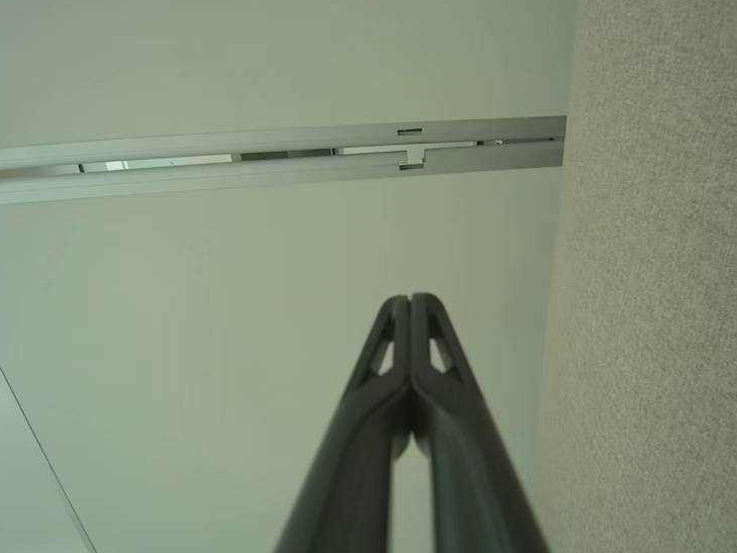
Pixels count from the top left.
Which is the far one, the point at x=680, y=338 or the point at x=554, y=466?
the point at x=554, y=466
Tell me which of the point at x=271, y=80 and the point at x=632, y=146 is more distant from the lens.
the point at x=271, y=80
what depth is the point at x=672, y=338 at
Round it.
0.20 metres
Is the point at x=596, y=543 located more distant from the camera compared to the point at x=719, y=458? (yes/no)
yes
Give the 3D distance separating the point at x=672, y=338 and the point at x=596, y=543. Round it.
0.17 metres
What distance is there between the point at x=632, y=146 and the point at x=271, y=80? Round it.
0.48 metres
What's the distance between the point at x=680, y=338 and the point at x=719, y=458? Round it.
0.05 metres
